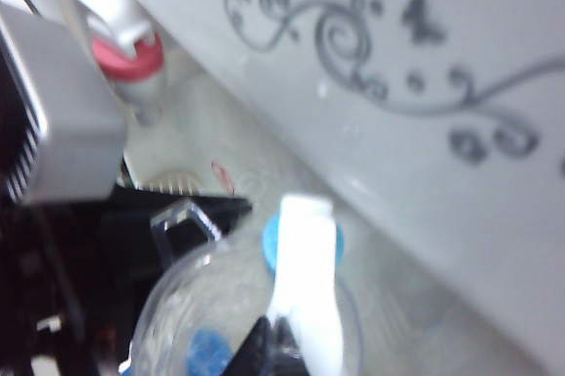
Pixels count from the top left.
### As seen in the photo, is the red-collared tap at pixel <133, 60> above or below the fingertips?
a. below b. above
b.

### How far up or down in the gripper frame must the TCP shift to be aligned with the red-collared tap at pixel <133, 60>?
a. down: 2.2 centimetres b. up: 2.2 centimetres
b.

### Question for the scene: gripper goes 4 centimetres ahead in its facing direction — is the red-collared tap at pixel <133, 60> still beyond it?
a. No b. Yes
b.

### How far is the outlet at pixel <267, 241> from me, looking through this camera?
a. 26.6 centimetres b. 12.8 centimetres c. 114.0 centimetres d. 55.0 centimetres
b.

